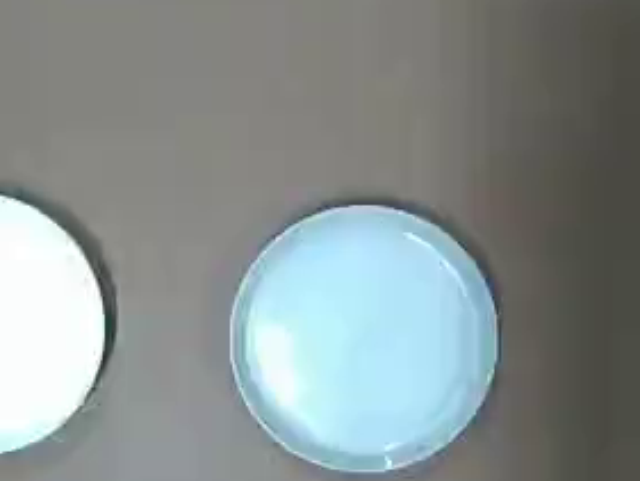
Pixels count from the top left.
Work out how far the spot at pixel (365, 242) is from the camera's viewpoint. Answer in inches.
24.3 inches
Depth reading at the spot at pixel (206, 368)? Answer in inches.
24.7 inches
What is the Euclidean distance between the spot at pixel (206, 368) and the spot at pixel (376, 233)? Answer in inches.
6.1 inches
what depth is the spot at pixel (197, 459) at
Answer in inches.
24.7 inches
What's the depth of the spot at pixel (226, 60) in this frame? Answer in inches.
24.8 inches
